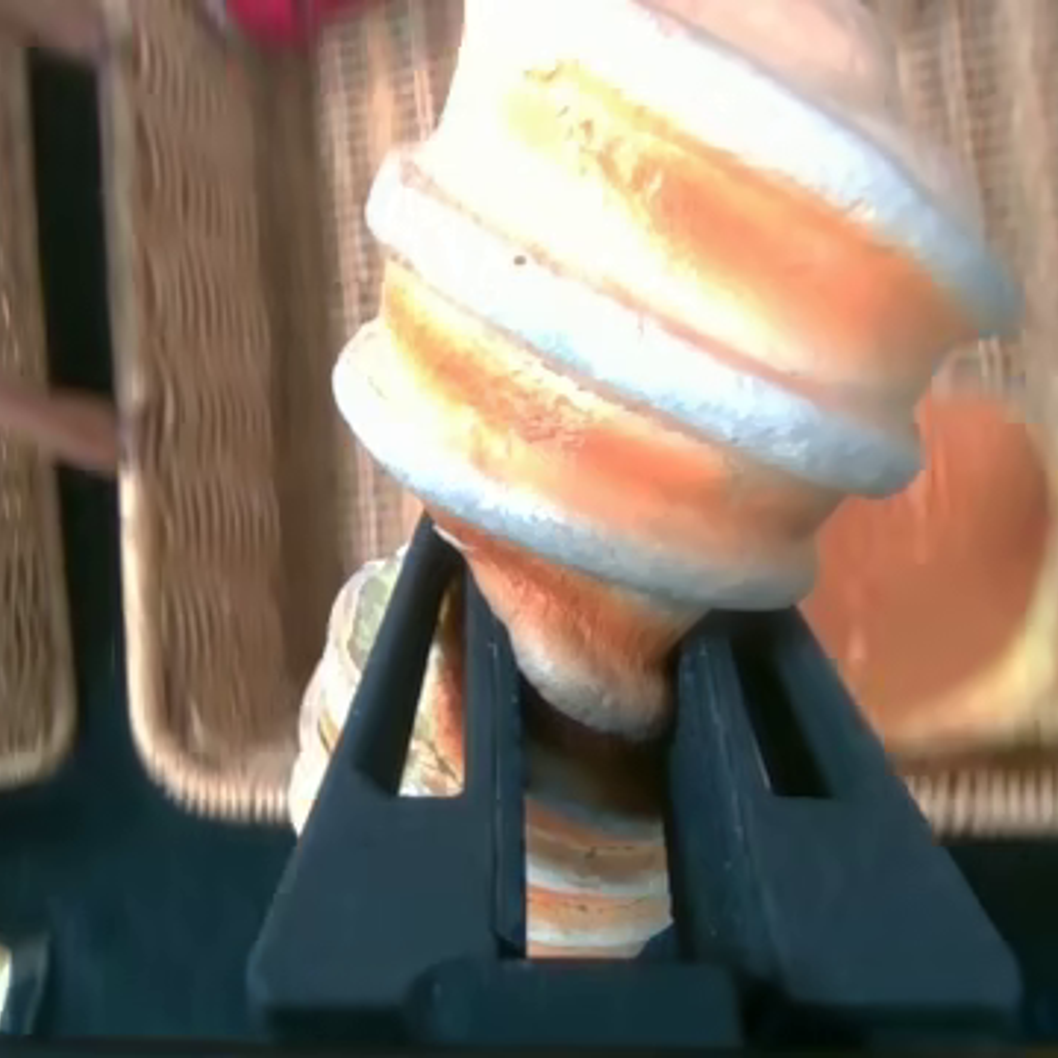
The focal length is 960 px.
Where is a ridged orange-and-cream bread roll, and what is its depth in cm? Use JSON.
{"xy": [695, 274], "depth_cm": 7.9}
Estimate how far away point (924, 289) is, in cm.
8.0
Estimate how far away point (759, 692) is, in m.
0.093
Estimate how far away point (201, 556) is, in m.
0.255
